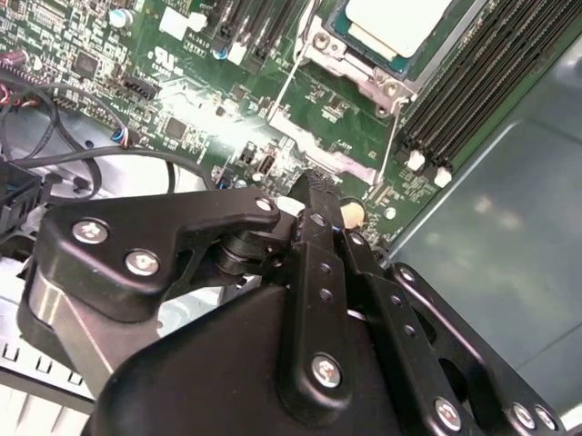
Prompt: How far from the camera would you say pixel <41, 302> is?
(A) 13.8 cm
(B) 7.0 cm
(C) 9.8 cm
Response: (B)

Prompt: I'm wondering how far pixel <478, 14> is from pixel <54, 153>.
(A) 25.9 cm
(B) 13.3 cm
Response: (A)

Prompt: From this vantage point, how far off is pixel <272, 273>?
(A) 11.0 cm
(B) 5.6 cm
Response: (A)

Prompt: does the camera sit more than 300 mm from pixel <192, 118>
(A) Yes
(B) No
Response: (B)

